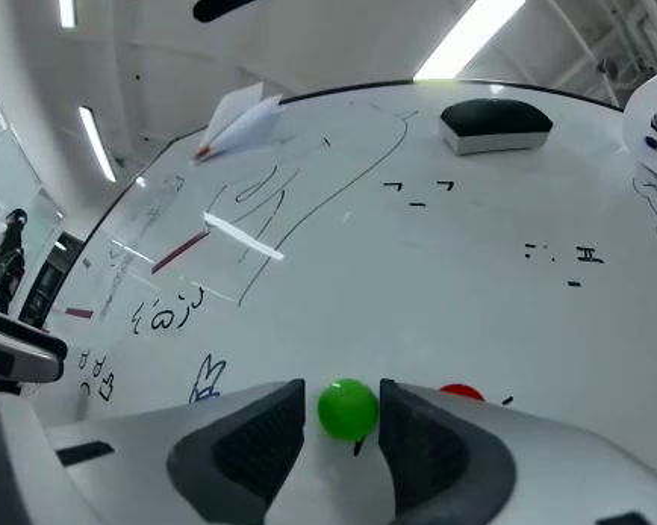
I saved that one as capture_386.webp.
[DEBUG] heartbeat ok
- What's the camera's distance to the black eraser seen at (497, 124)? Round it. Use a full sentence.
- The distance between the lens and the black eraser seen at (497, 124) is 17 centimetres.
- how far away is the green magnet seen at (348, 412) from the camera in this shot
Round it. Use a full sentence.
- The camera is separated from the green magnet seen at (348, 412) by 10 centimetres.
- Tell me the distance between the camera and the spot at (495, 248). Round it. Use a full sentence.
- The camera sees the spot at (495, 248) at a depth of 13 centimetres.
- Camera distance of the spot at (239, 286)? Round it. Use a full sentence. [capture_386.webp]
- The spot at (239, 286) lies at roughly 17 centimetres from the camera.
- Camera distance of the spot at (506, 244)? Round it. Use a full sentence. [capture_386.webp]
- The spot at (506, 244) is at a depth of 13 centimetres.
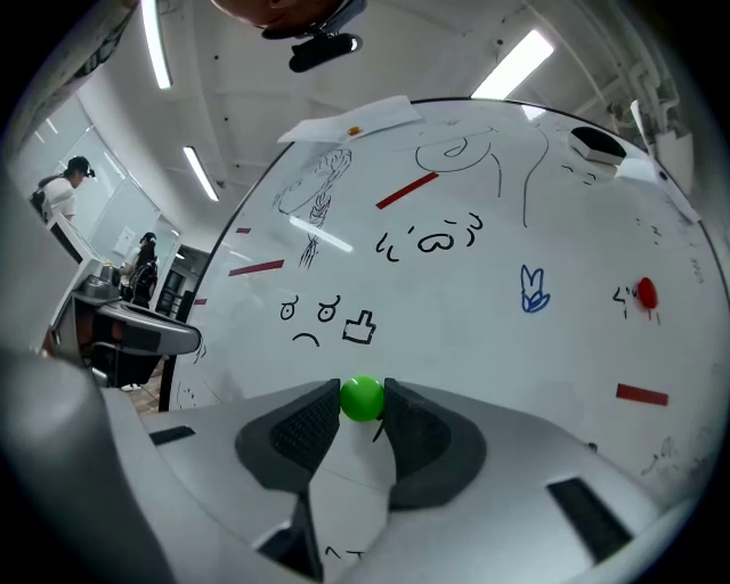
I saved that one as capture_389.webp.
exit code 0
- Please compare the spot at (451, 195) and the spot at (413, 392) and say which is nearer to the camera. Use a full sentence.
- Looking at the spot at (451, 195) and the spot at (413, 392), the camera sits closer to the spot at (413, 392).
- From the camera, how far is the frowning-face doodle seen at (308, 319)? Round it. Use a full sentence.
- The camera depth at the frowning-face doodle seen at (308, 319) is 15 centimetres.
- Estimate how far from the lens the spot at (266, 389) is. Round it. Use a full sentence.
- The camera depth at the spot at (266, 389) is 14 centimetres.
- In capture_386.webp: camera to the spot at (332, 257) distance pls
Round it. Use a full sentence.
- Relative to the camera, the spot at (332, 257) sits at a depth of 16 centimetres.
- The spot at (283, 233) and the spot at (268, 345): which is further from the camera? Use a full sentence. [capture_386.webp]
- Between the spot at (283, 233) and the spot at (268, 345), the greater distance from the camera belongs to the spot at (283, 233).
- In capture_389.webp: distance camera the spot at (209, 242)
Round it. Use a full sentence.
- The camera is separated from the spot at (209, 242) by 308 centimetres.
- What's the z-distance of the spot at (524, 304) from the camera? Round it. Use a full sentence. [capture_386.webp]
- In camera coordinates, the spot at (524, 304) has a depth of 11 centimetres.
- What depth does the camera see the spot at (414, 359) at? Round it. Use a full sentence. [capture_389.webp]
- The picture puts the spot at (414, 359) at a depth of 11 centimetres.
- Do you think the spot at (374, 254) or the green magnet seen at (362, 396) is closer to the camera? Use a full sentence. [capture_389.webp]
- Between the spot at (374, 254) and the green magnet seen at (362, 396), the lens is nearest to the green magnet seen at (362, 396).
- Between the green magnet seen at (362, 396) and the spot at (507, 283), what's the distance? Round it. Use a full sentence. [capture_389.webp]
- The segment joining the green magnet seen at (362, 396) and the spot at (507, 283) has a length of 13 centimetres.
